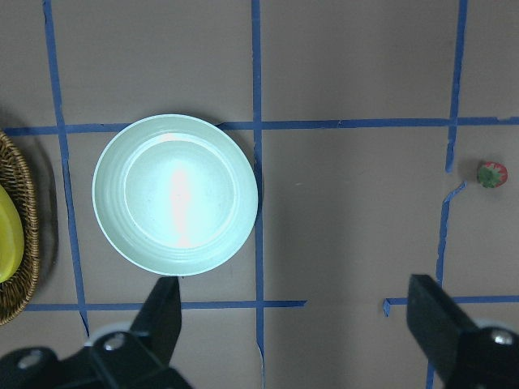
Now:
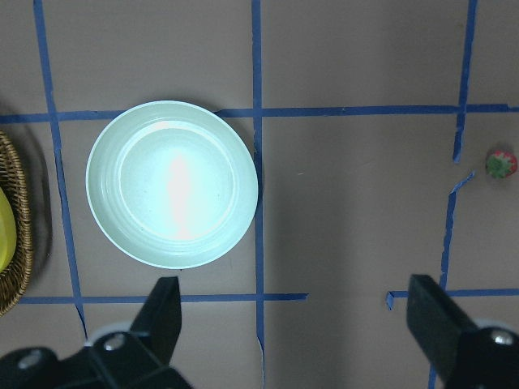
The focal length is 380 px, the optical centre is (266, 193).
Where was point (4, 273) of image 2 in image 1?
[11, 280]
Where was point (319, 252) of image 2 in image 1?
[317, 260]
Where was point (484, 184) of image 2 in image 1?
[476, 193]
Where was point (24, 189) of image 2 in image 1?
[33, 198]
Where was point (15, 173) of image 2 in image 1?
[24, 183]
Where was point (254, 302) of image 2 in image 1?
[254, 309]
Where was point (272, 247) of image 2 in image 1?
[272, 255]
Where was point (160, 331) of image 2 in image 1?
on the gripper
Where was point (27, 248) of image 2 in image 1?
[34, 256]
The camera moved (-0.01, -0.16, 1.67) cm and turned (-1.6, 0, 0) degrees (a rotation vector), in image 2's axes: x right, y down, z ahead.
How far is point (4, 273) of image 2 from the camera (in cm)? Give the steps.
Match in image 1: (11, 280)
Lens distortion: small
Without the rotation = (11, 280) rotated by (1.6, 0, 0) degrees = (13, 269)
Parallax in x = 13 − 4 = 9 px, too small to triangulate
Depth ≈ 47.3 cm
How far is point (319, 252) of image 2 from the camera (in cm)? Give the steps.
Match in image 1: (317, 260)
Lens distortion: small
Without the rotation = (317, 260) rotated by (1.6, 0, 0) degrees = (317, 249)
Parallax in y = 249 − 252 = -3 px, too small to triangulate
Depth ≈ 48.3 cm
